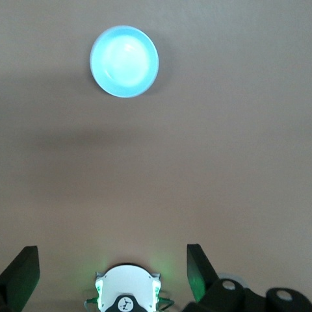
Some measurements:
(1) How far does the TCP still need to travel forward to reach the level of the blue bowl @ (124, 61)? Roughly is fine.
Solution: ~34 cm.
